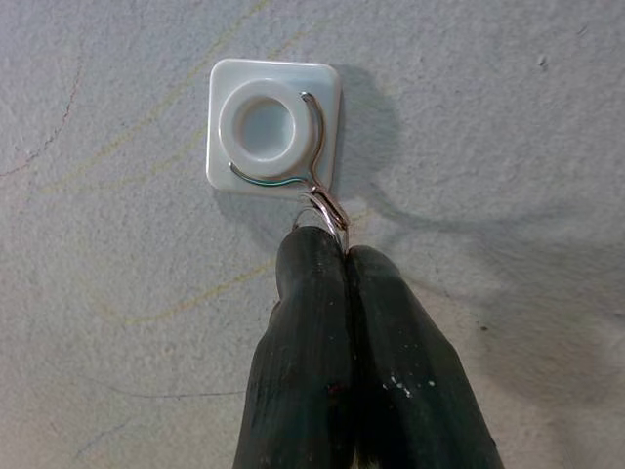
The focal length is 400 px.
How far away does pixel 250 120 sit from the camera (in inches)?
4.99

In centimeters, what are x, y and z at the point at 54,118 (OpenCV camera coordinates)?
(-9.8, -4.3, 14.7)

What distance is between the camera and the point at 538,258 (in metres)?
0.126

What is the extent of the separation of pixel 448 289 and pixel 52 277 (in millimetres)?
154

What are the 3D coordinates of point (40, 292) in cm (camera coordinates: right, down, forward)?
(-11.4, 2.5, 16.2)

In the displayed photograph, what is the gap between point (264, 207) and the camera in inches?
5.41

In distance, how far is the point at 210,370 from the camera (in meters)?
0.155

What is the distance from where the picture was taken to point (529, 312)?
0.425 feet

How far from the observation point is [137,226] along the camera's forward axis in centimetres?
14.9

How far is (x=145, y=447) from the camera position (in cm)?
16.7

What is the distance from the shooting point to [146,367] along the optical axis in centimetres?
15.9

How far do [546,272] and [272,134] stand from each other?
0.321 ft

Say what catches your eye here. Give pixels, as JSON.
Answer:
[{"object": "thin metal key ring", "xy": [327, 207]}]

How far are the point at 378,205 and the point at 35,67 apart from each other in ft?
0.441

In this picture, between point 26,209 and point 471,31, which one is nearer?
point 471,31

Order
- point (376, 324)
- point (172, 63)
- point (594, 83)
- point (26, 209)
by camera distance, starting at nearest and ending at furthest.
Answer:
1. point (376, 324)
2. point (594, 83)
3. point (172, 63)
4. point (26, 209)

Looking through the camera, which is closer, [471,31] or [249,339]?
[471,31]

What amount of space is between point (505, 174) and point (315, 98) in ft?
0.207
